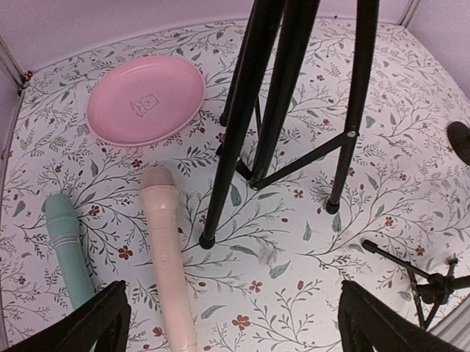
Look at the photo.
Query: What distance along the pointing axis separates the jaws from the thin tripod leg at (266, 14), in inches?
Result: 2.1
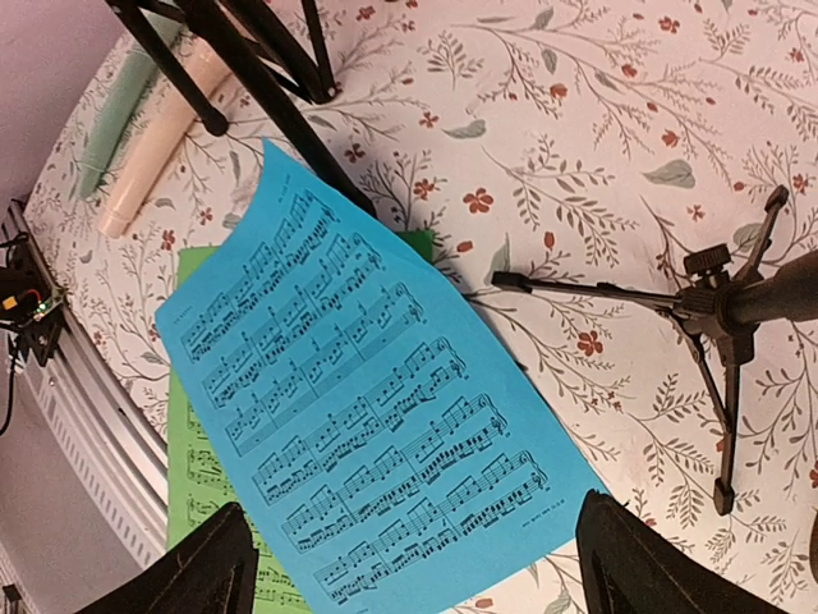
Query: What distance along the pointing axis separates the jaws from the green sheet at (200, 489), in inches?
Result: 5.4
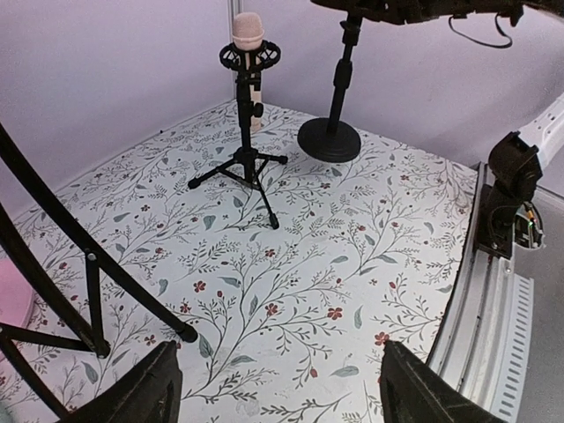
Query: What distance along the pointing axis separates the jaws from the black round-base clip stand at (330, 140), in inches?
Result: 16.4
